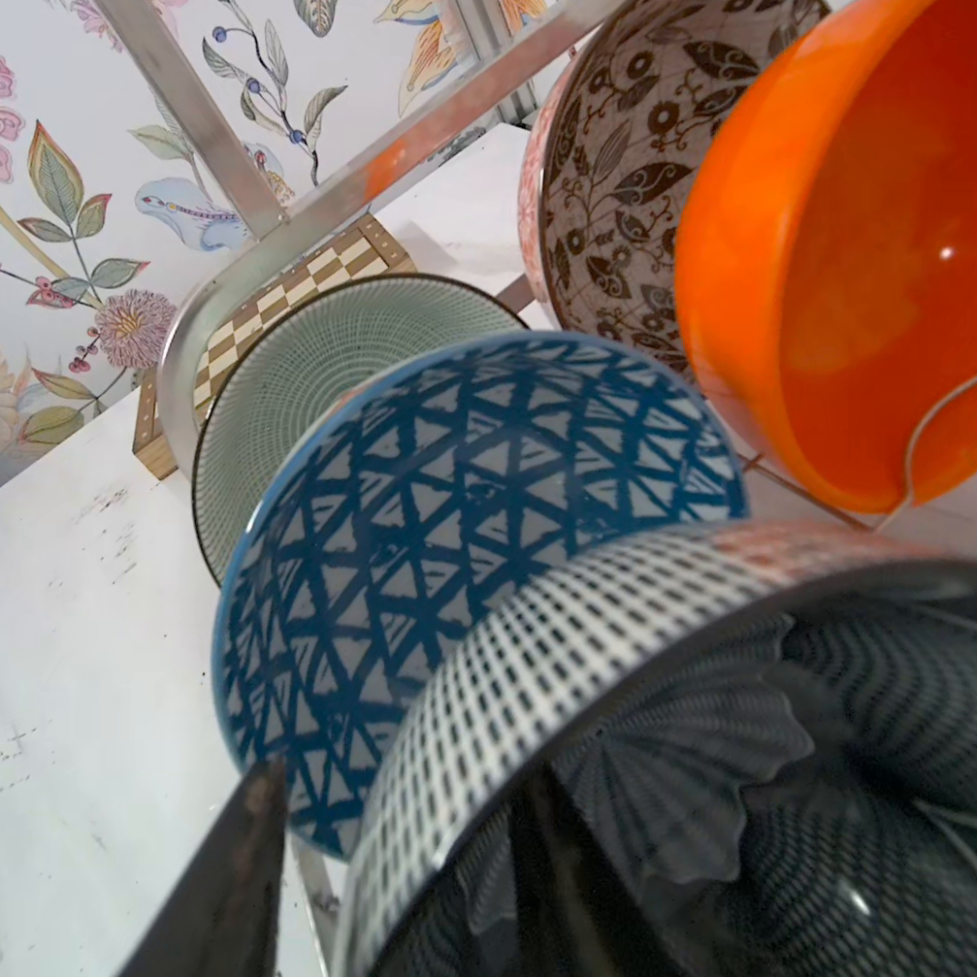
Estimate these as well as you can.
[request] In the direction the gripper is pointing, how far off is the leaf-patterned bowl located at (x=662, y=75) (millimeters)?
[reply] Around 183 millimeters forward.
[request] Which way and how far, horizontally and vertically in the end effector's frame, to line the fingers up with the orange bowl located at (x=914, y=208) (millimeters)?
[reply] It's 132 millimeters right and 61 millimeters up in the gripper's frame.
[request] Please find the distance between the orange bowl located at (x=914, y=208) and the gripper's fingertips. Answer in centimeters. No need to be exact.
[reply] About 18 centimeters.
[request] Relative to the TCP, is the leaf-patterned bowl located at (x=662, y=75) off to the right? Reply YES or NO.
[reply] YES
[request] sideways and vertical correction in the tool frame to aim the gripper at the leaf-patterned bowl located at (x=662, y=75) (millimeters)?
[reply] It's 88 millimeters right and 90 millimeters up.
